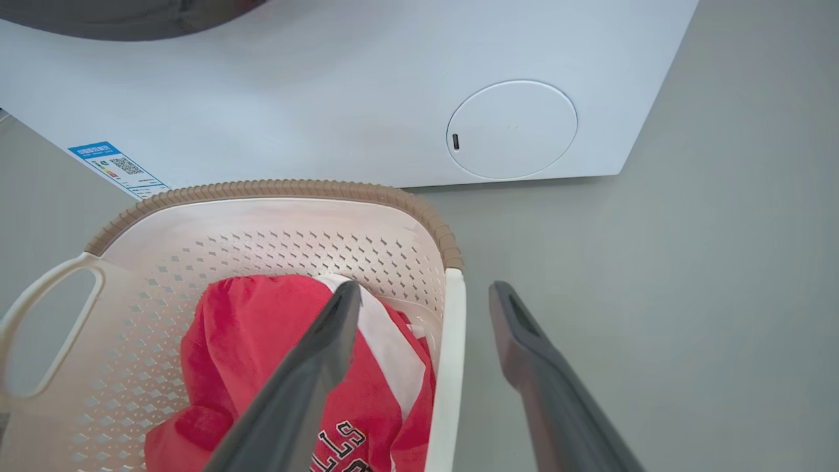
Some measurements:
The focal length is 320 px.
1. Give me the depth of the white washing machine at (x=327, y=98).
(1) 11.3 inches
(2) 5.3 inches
1
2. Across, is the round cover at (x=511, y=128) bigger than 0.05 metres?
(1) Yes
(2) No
1
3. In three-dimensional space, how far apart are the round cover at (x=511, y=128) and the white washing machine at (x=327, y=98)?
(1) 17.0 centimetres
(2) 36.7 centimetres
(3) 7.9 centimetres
1
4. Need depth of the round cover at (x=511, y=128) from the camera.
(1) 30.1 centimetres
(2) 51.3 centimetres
1
